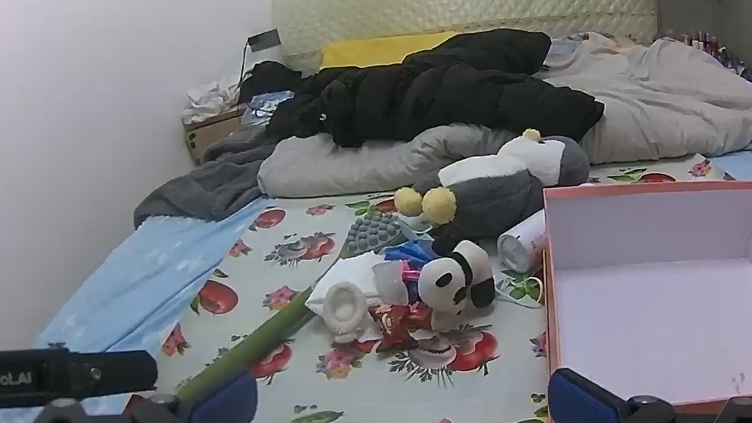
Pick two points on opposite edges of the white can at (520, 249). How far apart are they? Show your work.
Real size ~ 7.3 cm
Edge pixels: (501, 262), (546, 234)
Size in the image = sqrt((546 - 501)**2 + (262 - 234)**2) = 53 px
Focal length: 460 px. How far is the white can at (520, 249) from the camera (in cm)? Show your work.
Depth = focal length * real size / size in the image = 460 * 7.3 / 53 = 63.4 cm
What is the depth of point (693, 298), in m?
0.48
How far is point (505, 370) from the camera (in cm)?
46.5
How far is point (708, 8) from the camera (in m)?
1.59
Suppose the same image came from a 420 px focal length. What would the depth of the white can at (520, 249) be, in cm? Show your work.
Depth = focal length * real size / size in the image = 420 * 7.3 / 53 = 57.8 cm
